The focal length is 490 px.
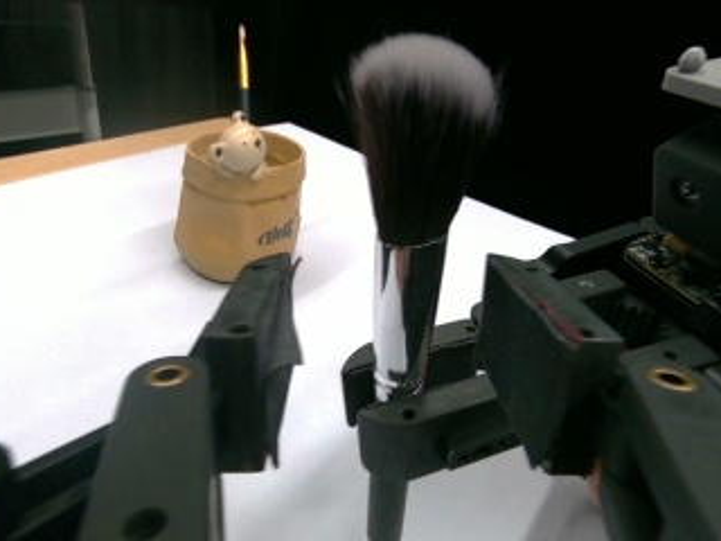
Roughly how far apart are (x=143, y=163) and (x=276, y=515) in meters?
0.368

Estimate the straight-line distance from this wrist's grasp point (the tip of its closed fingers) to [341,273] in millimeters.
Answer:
235

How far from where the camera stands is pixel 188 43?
1.971 metres

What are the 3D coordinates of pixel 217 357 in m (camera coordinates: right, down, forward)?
(-0.022, 0.013, 0.073)

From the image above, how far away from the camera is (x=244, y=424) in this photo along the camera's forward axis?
0.077 meters

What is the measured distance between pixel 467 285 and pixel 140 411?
318 millimetres

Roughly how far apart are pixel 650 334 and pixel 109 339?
24.9 cm

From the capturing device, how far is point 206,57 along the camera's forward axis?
80.71 inches

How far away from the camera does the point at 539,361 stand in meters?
0.080

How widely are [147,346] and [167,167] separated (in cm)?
24.4

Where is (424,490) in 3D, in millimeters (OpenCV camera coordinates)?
(28, 97, 218)

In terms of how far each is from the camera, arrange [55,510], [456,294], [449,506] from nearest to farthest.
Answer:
[55,510] < [449,506] < [456,294]

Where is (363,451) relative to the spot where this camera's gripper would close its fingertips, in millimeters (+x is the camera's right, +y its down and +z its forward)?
(-4, 36, 5)

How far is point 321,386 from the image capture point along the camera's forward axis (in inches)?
10.12

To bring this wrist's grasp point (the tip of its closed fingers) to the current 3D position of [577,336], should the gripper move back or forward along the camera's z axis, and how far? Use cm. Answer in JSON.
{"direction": "back", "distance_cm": 4.0}

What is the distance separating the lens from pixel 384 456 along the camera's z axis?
0.376ft

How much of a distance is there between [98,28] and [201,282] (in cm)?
181.7

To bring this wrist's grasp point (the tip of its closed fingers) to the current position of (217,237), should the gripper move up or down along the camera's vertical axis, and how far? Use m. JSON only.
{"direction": "up", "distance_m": 0.028}

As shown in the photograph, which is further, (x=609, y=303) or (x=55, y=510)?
(x=609, y=303)

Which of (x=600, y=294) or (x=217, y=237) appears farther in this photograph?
(x=217, y=237)

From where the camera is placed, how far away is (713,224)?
0.128 metres

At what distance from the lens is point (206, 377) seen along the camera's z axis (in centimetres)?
6.8

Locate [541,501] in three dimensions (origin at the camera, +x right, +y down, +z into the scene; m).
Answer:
(0.082, 0.105, 0.224)

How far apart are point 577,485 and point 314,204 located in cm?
29.4

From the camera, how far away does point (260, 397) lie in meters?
0.076

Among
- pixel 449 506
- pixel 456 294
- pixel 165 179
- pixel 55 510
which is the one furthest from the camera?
pixel 165 179

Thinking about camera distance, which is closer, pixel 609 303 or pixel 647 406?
pixel 647 406
